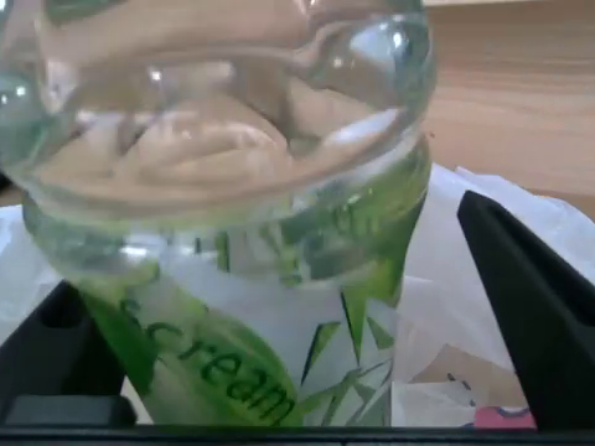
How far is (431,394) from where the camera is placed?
20.3cm

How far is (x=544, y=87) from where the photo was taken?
1.103 ft

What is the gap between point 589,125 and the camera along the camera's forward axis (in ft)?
1.117

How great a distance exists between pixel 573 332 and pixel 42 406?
91mm

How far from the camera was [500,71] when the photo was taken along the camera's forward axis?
0.340m

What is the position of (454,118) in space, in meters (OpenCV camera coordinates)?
(0.141, -0.094, 0.371)

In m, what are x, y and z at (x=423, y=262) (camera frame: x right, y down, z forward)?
(0.061, 0.019, 0.199)

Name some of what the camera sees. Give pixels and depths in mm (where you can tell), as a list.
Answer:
- bottle (224, 236)
- bag (583, 243): 173 mm

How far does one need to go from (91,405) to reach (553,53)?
1.261 feet

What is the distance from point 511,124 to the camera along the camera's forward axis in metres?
0.359

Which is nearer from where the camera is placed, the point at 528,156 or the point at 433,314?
the point at 433,314

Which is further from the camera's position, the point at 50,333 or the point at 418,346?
the point at 418,346

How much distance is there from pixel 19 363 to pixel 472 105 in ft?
1.236

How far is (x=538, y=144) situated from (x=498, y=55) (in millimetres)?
86

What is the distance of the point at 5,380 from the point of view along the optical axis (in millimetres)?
65

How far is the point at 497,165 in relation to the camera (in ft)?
1.247

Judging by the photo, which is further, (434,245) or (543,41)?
(543,41)

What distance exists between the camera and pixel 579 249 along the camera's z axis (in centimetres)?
17.3
